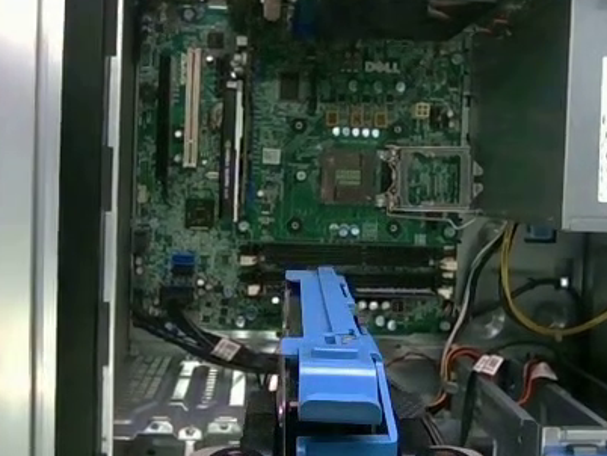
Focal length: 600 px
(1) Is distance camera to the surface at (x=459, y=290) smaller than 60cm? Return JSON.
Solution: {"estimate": true}
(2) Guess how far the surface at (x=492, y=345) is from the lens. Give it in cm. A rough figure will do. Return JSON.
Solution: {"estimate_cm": 48}
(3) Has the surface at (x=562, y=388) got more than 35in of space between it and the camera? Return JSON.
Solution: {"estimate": false}
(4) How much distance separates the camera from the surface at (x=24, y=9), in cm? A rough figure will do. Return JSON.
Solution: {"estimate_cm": 44}
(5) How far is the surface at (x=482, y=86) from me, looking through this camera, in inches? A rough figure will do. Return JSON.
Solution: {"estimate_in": 17}
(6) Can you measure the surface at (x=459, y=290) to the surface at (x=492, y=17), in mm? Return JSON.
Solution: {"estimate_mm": 203}
